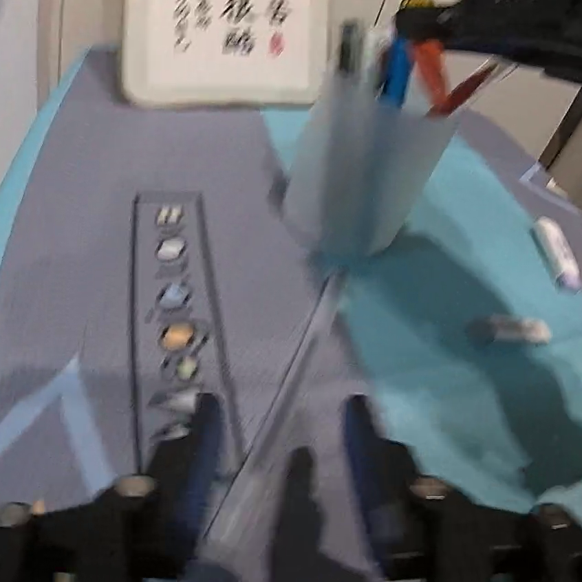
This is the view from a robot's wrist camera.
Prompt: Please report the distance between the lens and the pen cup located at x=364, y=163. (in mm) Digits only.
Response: 192

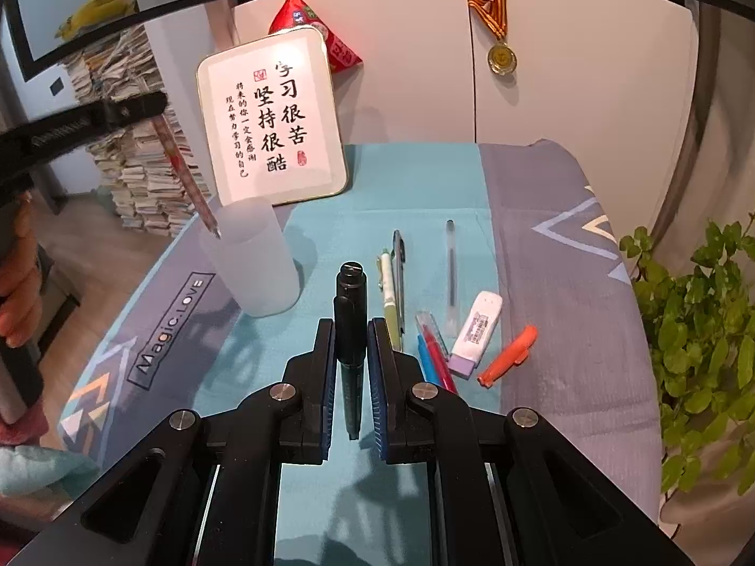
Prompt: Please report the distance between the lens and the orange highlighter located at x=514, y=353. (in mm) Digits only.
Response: 227

